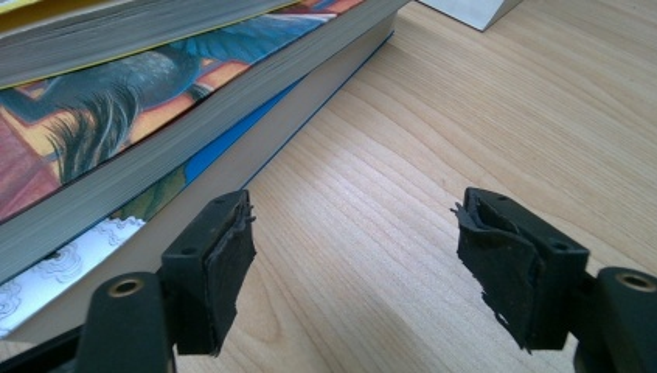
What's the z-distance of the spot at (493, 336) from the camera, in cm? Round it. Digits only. 13
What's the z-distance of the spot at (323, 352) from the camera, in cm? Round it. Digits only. 12
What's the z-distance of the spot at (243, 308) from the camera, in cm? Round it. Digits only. 13
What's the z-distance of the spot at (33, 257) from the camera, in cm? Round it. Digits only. 10
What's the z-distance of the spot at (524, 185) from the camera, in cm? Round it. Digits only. 16
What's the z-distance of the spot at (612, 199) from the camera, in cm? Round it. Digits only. 16
